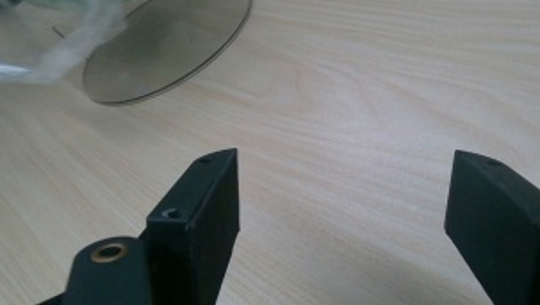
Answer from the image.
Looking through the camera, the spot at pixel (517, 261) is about 0.07 meters away.
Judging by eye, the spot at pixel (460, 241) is 0.09 meters from the camera.
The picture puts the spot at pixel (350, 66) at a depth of 0.20 meters.
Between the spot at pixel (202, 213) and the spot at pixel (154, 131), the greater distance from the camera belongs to the spot at pixel (154, 131).
